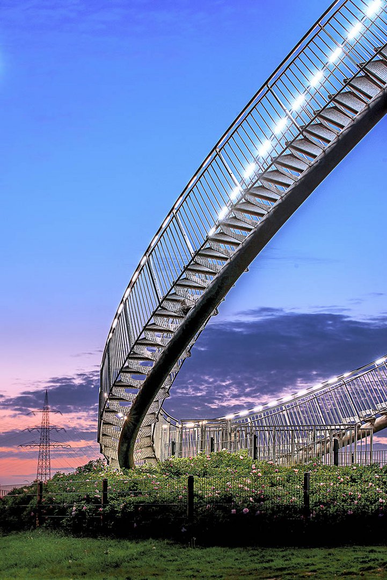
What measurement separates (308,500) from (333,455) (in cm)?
763

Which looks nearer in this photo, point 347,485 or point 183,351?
point 347,485

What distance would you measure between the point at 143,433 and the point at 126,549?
9.60 m

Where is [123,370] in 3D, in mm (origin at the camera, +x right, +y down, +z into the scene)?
(-2051, 2356, 19562)

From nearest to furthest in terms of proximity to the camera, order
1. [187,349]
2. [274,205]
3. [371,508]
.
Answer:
[371,508], [274,205], [187,349]

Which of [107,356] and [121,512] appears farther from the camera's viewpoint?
[107,356]

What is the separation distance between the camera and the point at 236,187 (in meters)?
16.8

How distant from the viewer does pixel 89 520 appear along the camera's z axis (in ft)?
50.5

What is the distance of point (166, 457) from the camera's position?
24.8 meters

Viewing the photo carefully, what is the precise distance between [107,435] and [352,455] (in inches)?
326

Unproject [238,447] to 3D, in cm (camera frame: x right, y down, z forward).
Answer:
(157, 556, 2369)

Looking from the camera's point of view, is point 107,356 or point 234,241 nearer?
point 234,241

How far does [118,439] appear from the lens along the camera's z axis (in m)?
22.7

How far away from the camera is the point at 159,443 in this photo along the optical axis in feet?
80.9

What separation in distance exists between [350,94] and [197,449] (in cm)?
1374

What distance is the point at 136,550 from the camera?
43.3 ft

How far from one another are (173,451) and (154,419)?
311cm

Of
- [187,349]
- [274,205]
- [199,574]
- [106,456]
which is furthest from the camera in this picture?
[106,456]

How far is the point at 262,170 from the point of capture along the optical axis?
16469 mm

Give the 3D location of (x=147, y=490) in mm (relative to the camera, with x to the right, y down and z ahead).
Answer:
(-1059, 4654, 15570)

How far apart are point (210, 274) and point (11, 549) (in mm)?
8058

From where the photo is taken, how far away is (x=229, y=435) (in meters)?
23.9

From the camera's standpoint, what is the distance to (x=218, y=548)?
13219 mm
